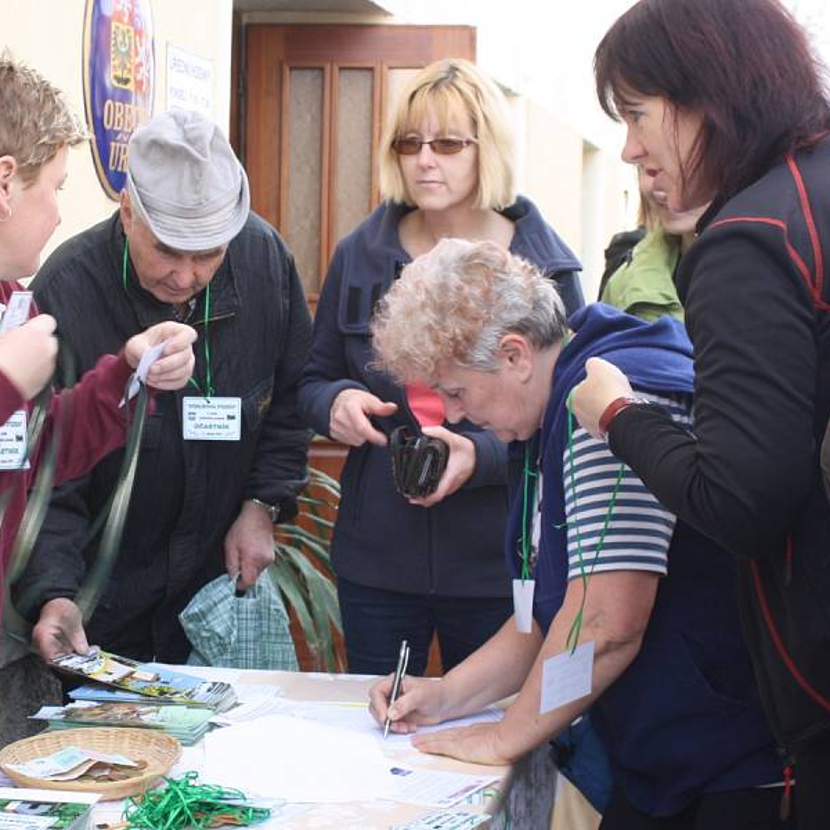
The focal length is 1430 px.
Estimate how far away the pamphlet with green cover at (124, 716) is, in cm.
247.3
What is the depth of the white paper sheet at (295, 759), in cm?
232.6
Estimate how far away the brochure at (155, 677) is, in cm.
268.2
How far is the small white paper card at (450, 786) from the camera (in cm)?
223.2
